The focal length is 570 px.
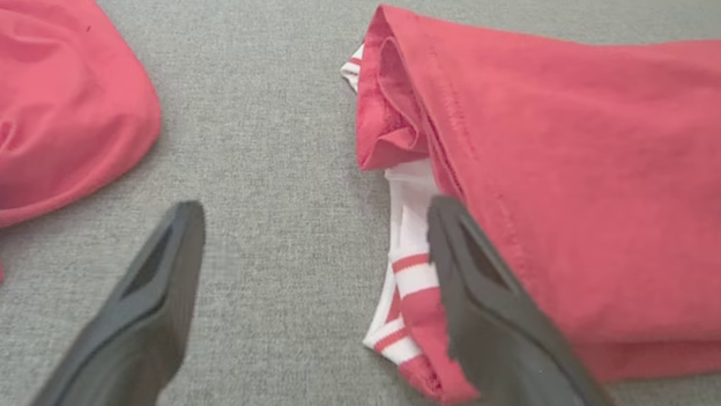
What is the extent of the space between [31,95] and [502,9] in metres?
0.280

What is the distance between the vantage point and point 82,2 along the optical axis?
296 mm

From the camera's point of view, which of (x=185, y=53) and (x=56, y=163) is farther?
(x=185, y=53)

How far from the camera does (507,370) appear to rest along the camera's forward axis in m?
0.078

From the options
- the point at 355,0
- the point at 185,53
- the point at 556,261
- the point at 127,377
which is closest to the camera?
the point at 127,377

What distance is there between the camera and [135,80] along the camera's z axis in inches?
9.47

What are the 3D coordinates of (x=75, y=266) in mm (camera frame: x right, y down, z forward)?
(-98, 22, 188)

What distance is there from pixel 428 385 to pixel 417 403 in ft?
0.055

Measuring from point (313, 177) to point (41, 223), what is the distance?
0.104 metres

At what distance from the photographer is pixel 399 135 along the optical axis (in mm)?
203

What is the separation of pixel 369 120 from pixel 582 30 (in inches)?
7.82

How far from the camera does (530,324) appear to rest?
79 mm

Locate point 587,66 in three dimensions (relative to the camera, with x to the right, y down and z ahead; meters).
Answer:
(0.085, -0.052, 0.217)

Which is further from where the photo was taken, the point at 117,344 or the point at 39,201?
the point at 39,201

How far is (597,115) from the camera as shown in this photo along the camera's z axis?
0.657 feet

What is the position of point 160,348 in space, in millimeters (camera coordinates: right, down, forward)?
(-28, 20, 78)

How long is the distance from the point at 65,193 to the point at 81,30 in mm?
115

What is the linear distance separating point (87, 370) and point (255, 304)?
4.71 inches

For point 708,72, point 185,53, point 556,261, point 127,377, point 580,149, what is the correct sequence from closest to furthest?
point 127,377 < point 556,261 < point 580,149 < point 708,72 < point 185,53

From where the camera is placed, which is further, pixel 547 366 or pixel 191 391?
pixel 191 391

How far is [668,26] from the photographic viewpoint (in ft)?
1.205

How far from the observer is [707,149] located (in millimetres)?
198

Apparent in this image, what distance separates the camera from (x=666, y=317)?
0.545ft
